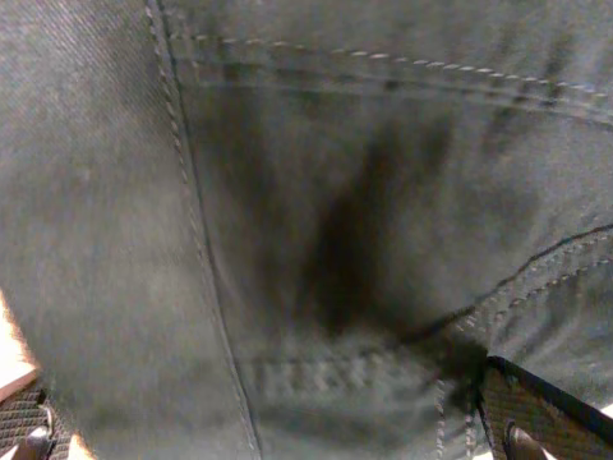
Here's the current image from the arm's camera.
What side-to-side motion aligns the claw with the black garment at column 304, row 198? Measure in cm. Answer in JSON. Count right as positive. -> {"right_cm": 0.6}
With 2 cm more along my pointing direction, would I still be short of the black garment at column 304, row 198? Answer in JSON. -> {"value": false}
Up or down from the gripper's aim in the wrist cam: how far to the black garment at column 304, row 198? Measure in cm. Answer in JSON. Use signs: + is up. -> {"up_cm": 4.1}
